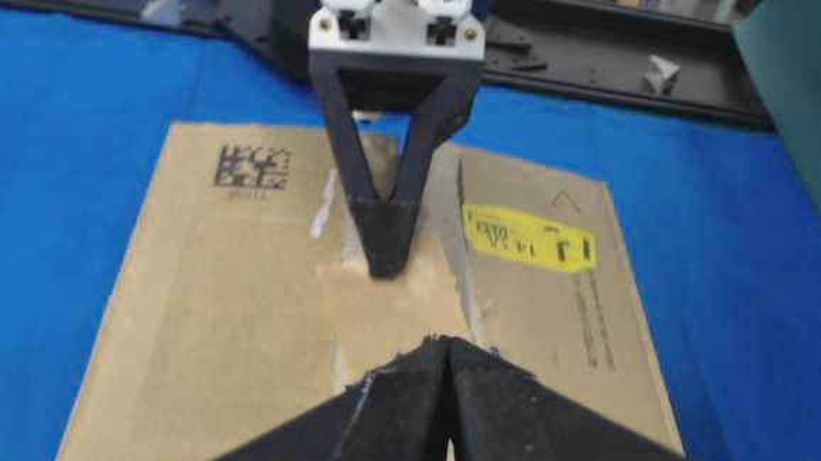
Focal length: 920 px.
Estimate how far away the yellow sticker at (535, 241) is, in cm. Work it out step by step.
Physical size ≈ 6.1 cm
Opposite edges: (463, 222), (595, 257)
Apparent size = √((595 − 463)² + (257 − 222)²) = 137 px
Depth = focal length × physical size / apparent size = 920 × 6.1 / 137 = 41.0 cm
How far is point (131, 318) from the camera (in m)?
0.33
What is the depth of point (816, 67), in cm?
71.9
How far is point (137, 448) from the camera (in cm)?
28.5
